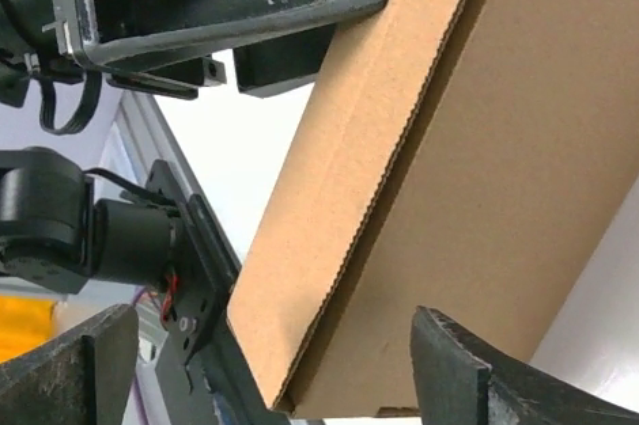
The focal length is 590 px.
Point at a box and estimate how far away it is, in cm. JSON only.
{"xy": [499, 93], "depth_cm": 14.3}
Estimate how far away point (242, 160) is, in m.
0.410
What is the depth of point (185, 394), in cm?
41.8
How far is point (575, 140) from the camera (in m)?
0.162
